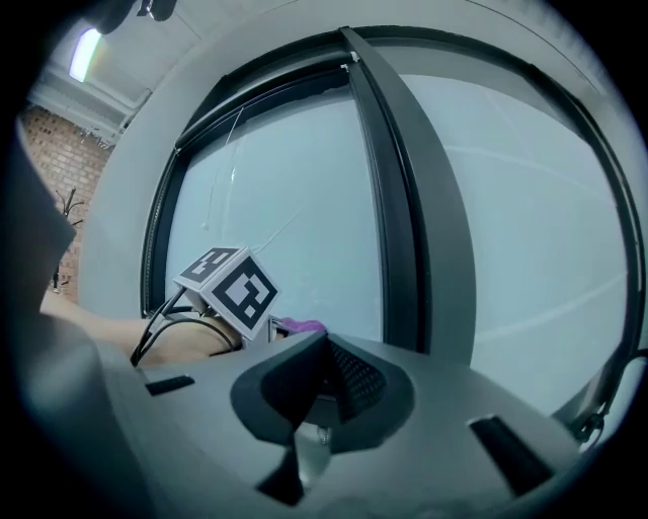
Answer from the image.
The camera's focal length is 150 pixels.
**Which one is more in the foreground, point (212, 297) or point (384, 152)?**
point (212, 297)

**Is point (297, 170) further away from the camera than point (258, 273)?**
yes

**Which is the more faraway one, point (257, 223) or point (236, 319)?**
point (257, 223)

